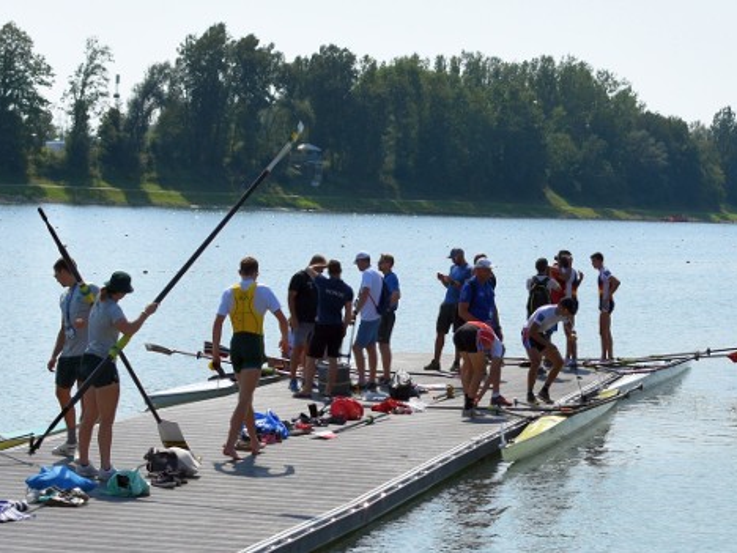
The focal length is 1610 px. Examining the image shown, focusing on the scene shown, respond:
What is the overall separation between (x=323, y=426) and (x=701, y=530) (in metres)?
4.69

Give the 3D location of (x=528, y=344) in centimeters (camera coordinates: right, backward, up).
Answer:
(219, -2201, -93)

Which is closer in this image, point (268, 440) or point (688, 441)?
point (268, 440)

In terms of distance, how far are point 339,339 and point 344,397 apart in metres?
0.78

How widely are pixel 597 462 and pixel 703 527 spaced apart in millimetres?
3513

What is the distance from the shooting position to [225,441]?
17.9 metres

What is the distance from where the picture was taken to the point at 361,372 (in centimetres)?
2298

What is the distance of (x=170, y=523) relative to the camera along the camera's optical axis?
13868mm

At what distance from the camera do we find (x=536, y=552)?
16304 millimetres

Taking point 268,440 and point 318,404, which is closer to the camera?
point 268,440

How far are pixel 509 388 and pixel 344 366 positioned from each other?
159 inches

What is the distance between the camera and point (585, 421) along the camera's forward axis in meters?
23.0

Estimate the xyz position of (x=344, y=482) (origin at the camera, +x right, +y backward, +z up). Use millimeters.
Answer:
(-246, -16257, -2083)

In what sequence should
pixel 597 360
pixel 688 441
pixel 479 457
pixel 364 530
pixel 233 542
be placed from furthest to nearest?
pixel 597 360
pixel 688 441
pixel 479 457
pixel 364 530
pixel 233 542

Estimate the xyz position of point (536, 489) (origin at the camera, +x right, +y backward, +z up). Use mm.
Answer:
(2030, -19403, -2575)

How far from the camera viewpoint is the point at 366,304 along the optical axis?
72.5 feet

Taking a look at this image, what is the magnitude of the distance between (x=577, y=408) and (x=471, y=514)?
5.07 metres

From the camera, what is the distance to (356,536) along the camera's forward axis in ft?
51.4

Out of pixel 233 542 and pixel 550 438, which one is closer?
pixel 233 542

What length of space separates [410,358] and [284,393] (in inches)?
279

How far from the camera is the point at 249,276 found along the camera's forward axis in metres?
16.3

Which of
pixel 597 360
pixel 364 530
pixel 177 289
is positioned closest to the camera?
pixel 364 530

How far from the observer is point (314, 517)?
14516 mm
